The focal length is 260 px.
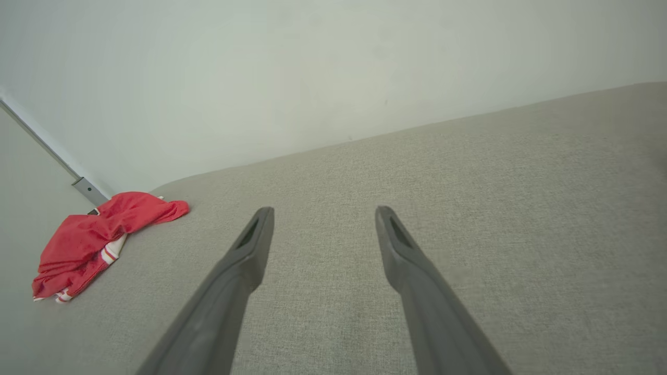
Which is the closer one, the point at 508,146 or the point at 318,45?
the point at 508,146

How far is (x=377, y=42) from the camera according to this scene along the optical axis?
467 millimetres

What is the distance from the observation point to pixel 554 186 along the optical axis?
22.4 centimetres

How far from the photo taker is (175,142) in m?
0.707

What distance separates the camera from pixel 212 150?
0.701 m

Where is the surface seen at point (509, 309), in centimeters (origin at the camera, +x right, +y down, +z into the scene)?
(11.8, 8.2, 16.7)

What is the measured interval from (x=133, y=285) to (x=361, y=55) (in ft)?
1.678

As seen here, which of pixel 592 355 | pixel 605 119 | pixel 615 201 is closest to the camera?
pixel 592 355

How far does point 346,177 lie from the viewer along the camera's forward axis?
0.334 meters

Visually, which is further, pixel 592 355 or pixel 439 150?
pixel 439 150

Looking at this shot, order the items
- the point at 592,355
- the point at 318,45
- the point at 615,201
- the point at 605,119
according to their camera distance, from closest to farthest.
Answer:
the point at 592,355
the point at 615,201
the point at 605,119
the point at 318,45

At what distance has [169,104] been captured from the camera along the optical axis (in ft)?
2.073

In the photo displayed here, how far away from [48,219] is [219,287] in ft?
3.619

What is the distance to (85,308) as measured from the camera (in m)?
0.315

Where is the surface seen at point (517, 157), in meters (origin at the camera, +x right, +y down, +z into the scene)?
(0.196, -0.031, 0.267)

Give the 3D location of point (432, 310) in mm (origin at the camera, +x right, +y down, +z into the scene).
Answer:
(26, 32, 66)

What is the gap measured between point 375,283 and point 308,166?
23.0 cm

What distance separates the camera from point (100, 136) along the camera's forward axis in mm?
739

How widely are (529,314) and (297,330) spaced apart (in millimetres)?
165

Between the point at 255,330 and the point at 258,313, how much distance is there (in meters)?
0.014

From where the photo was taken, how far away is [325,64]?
19.96 inches

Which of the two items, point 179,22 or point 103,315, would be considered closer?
point 103,315

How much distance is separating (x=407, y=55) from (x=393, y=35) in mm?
46
